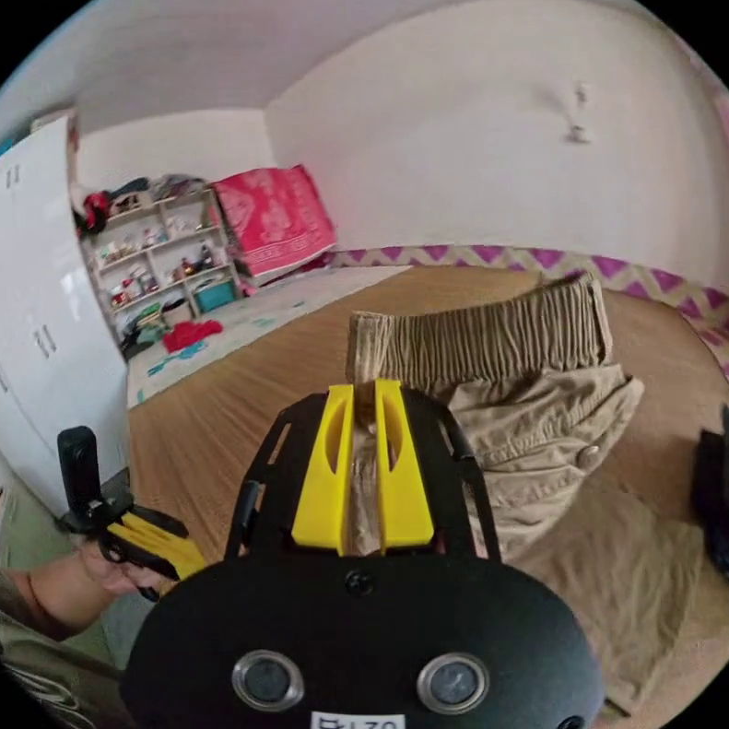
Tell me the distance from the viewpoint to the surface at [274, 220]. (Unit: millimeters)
2098 mm

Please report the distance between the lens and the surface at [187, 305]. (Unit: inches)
79.7 in

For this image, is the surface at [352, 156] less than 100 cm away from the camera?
Nope

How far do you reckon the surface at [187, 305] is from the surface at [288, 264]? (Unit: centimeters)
98.7 cm

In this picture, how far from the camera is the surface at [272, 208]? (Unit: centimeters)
208.0 cm

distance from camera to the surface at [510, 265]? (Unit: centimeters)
154.4 cm

